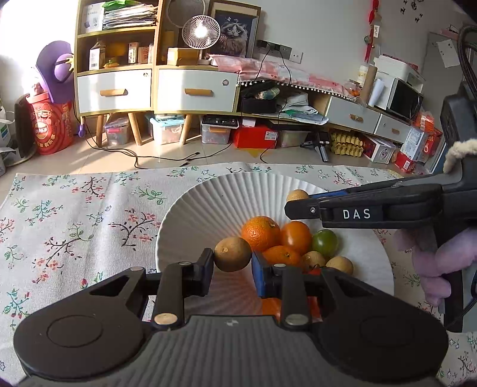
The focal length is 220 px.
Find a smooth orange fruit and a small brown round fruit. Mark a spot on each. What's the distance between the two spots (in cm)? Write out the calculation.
Smooth orange fruit: at (296, 237), depth ≈ 19.2 cm
Small brown round fruit: at (232, 254), depth ≈ 13.8 cm
Offset in the image plane ≈ 5.7 cm
Depth offset = 19.2 - 13.8 = 5.4 cm
Straight-line distance = √(offset in the image plane² + depth offset²) = √(5.7² + 5.4²) = 7.9 cm
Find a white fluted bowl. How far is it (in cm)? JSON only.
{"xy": [209, 202], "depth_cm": 20.9}
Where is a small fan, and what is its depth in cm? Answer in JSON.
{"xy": [201, 32], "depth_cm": 81.2}
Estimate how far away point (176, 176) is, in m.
0.290
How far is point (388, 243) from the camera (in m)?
0.244
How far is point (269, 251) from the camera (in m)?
0.168
